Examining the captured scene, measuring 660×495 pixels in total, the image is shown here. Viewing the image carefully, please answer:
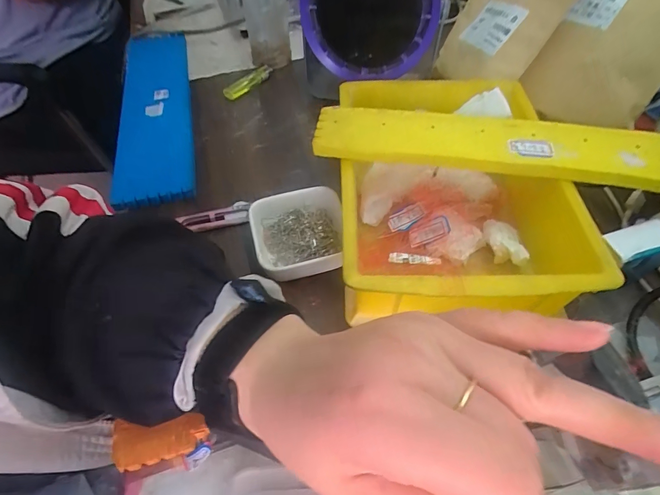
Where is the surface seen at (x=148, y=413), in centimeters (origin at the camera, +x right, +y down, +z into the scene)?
(-10.7, 9.8, 22.6)

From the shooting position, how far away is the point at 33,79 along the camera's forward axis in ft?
2.072

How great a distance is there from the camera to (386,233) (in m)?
0.348

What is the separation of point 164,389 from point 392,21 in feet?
1.581

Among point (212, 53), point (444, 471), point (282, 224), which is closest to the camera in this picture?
point (444, 471)

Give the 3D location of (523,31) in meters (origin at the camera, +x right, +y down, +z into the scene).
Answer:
(0.195, -0.217, 0.386)

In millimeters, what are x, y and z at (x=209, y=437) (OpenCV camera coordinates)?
(-82, 128, 259)

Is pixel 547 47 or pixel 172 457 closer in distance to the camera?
pixel 172 457

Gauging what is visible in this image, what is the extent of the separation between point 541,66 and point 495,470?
0.399m

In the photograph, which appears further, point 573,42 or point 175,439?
point 573,42

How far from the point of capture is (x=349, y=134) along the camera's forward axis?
0.314 meters

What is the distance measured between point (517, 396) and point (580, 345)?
30 millimetres

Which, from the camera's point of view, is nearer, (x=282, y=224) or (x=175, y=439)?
(x=175, y=439)

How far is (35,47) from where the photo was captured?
704 mm

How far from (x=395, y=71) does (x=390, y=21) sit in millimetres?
84

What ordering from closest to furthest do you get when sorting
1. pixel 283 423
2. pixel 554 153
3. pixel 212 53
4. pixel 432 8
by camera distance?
1. pixel 283 423
2. pixel 554 153
3. pixel 432 8
4. pixel 212 53

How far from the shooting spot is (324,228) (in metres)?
0.355

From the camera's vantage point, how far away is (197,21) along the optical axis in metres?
0.510

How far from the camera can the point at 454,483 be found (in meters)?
0.108

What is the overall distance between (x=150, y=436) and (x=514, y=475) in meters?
0.231

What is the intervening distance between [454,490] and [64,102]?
828 mm

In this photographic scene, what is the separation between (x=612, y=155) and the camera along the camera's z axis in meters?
0.296

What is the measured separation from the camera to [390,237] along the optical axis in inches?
13.51
